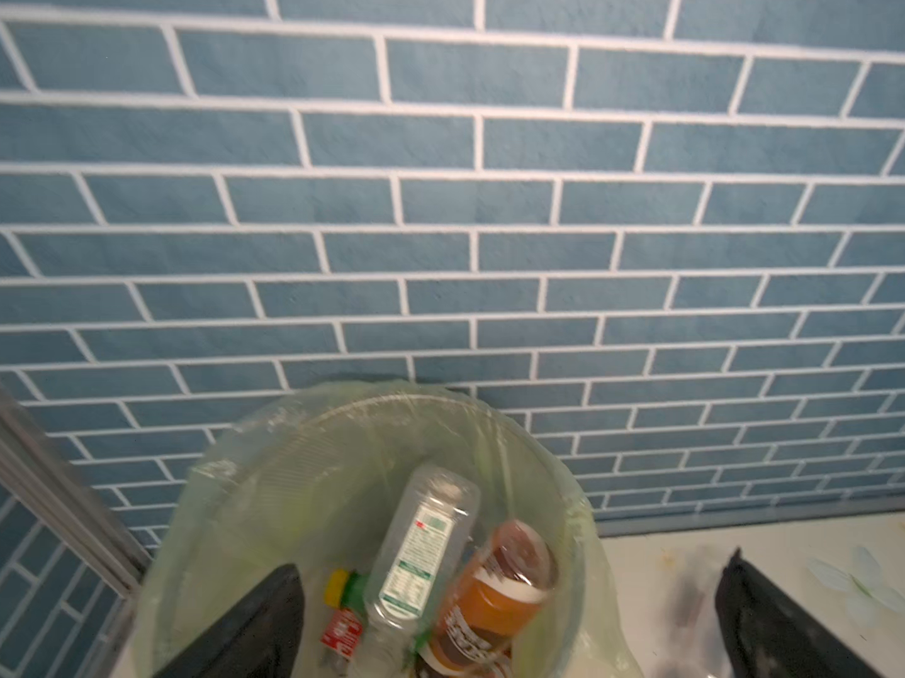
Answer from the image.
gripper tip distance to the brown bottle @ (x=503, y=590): 0.225 m
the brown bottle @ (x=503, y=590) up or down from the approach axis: down
